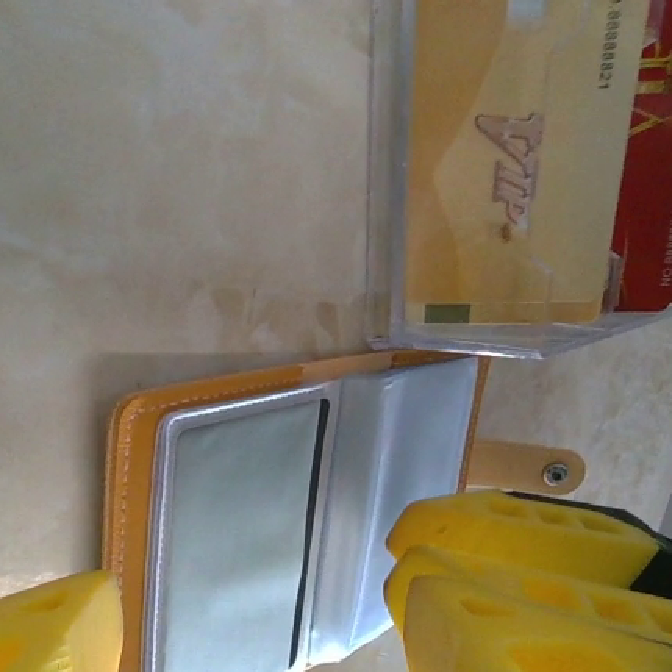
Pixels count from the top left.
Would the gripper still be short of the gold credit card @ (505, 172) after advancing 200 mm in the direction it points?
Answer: nope
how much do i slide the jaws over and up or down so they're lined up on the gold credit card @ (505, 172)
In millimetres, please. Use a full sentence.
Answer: The in-plane displacement between the gripper axis and the gold credit card @ (505, 172) amounts to 64 mm to the right and 50 mm up.
